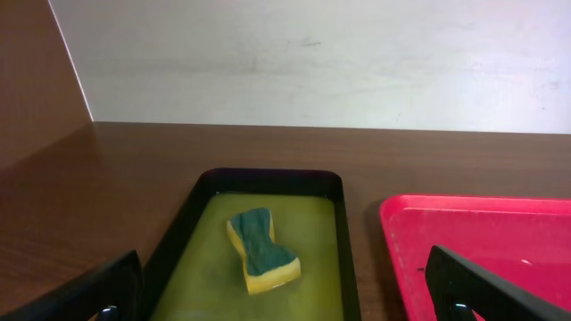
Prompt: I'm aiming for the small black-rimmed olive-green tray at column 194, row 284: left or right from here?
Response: left

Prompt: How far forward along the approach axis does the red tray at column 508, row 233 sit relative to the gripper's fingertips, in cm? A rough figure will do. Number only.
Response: 20

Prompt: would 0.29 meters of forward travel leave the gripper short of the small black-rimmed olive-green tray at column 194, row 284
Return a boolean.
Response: False

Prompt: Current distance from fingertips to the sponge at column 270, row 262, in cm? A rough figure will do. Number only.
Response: 19

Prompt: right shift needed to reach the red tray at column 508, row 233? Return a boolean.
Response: True

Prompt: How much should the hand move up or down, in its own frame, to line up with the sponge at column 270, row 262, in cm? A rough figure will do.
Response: down: 13

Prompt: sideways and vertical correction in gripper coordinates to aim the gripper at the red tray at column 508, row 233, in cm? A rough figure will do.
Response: right: 26; down: 15

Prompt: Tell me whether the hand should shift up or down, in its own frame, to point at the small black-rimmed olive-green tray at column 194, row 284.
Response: down

